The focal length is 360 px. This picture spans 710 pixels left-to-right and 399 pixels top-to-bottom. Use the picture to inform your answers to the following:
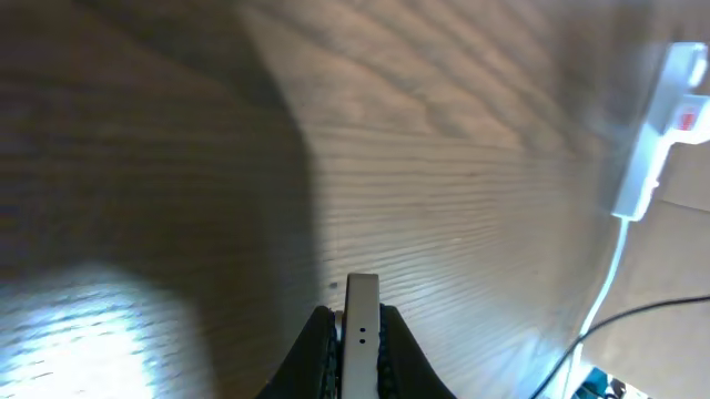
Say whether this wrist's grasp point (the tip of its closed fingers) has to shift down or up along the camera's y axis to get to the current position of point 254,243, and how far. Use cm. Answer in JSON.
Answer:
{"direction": "up", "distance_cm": 2.1}

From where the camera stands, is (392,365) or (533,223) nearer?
(392,365)

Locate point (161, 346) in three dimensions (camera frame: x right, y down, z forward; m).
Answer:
(-0.054, 0.040, 0.098)

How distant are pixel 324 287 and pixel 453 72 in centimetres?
10.3

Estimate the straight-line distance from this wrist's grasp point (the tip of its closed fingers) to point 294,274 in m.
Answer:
0.036

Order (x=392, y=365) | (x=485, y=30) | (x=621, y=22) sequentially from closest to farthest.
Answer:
(x=392, y=365), (x=485, y=30), (x=621, y=22)

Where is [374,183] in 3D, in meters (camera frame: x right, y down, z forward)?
(0.006, -0.006, 0.138)

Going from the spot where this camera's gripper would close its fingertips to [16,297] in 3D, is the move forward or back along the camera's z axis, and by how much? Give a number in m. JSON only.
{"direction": "back", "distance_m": 0.021}

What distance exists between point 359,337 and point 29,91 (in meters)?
0.080

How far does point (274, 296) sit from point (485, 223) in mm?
140

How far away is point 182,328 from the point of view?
0.101m

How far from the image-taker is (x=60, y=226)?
7.5 centimetres

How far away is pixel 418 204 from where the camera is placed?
0.529ft

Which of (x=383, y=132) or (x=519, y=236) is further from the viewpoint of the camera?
(x=519, y=236)

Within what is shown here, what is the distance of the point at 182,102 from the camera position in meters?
0.085

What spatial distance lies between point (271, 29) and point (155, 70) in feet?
0.102

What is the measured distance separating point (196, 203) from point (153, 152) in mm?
17

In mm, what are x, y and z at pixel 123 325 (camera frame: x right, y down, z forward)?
(-59, 32, 90)

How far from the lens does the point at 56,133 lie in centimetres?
7.1

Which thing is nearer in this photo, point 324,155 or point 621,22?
point 324,155

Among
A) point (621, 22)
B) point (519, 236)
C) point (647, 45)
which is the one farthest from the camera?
point (647, 45)

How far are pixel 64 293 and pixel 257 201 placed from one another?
0.161 ft

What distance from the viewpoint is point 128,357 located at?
9.3 cm

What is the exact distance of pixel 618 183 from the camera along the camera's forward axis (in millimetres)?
432

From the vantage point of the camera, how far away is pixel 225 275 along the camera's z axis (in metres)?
0.105

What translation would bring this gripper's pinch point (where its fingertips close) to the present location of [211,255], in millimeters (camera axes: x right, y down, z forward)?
(-40, -18, 5)

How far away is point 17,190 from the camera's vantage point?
0.069 meters
